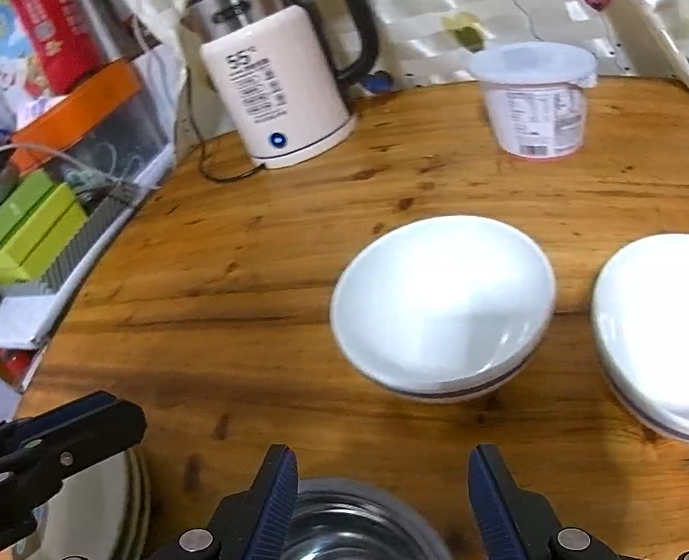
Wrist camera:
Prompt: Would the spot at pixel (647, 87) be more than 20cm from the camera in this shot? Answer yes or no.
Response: Yes.

